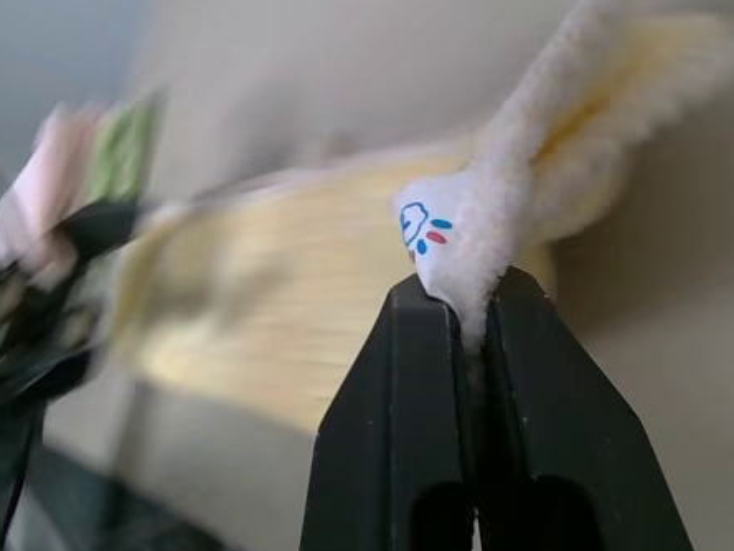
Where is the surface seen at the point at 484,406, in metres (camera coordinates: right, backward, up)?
(0.012, -0.069, -0.014)

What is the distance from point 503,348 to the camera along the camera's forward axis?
2.73 inches

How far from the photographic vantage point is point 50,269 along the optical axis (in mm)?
301

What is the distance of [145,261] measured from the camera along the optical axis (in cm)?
32.4

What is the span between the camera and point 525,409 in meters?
0.064

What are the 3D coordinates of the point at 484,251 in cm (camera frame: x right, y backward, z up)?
(1.5, -8.1, 0.3)

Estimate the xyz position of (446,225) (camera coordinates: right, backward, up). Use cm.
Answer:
(1.0, -8.5, 0.7)

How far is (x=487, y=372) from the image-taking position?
0.233ft

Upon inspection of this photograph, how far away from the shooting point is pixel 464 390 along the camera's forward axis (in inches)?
2.68

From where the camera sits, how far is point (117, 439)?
47.9cm

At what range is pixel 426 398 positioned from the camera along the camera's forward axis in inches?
2.56

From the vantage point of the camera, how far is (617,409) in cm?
6.5
